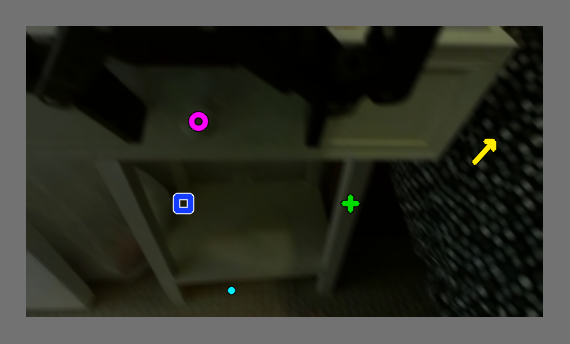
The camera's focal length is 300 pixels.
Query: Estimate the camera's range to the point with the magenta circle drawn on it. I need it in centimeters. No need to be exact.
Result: around 16 cm
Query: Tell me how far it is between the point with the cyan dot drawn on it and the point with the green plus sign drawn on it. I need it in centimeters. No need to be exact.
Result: around 36 cm
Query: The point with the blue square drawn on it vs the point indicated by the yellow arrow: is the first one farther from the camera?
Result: yes
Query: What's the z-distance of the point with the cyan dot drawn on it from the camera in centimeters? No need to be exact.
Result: around 65 cm
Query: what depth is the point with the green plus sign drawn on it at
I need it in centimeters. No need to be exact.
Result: around 46 cm
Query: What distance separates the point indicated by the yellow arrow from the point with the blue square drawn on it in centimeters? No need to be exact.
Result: around 66 cm
